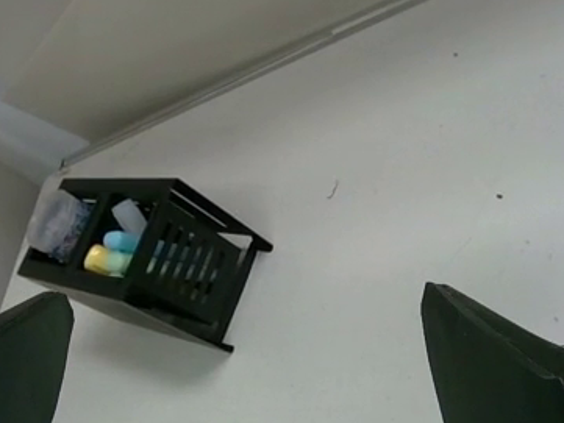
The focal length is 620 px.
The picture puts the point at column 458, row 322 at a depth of 12.3cm.
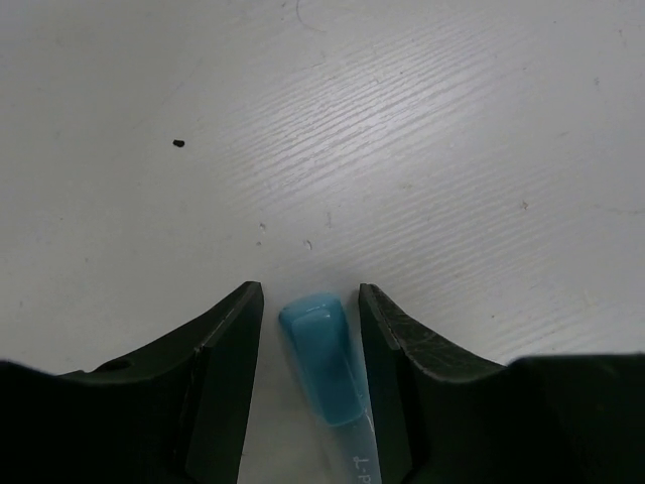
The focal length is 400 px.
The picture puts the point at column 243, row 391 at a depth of 11.2cm.
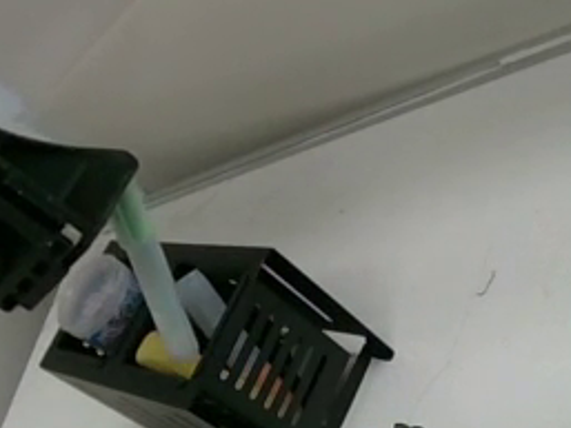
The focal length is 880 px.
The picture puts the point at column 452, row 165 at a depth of 66.1cm.
